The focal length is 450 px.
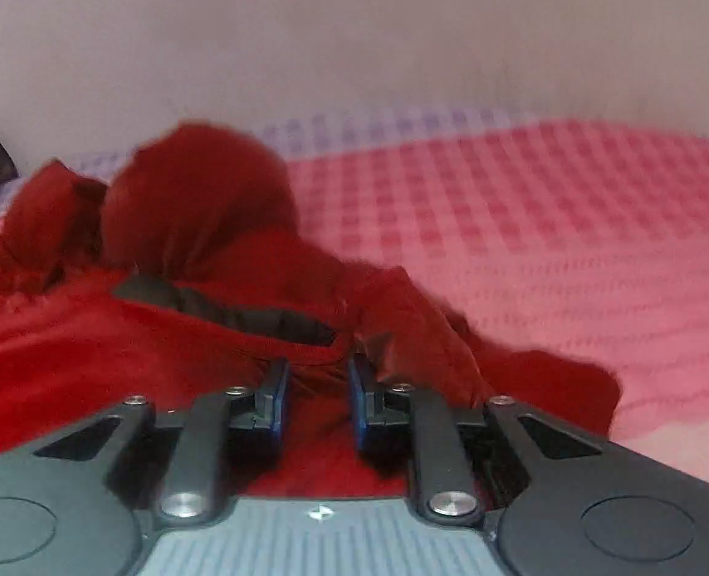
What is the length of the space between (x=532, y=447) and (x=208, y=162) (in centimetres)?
21.7

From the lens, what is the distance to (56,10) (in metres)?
0.379

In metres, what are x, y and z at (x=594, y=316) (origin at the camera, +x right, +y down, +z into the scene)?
(0.133, 0.017, 0.231)

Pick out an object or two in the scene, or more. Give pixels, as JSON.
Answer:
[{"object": "jacket", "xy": [19, 374]}]

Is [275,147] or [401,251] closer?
[401,251]

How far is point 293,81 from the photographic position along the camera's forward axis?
1.340 feet

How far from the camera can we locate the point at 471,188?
1.105 ft

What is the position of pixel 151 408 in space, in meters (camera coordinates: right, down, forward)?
(-0.041, 0.025, 0.085)

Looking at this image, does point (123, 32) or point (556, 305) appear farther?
point (123, 32)

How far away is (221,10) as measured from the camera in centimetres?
37.0

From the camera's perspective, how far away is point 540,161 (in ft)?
1.178

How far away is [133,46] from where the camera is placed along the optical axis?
403 millimetres

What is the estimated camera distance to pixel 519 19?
1.100 feet

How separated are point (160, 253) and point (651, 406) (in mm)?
265

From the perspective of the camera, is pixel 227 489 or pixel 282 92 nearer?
pixel 227 489

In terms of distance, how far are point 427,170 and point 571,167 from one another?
0.409 feet

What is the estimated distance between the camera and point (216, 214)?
0.755 feet

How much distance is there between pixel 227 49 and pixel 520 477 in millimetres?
445
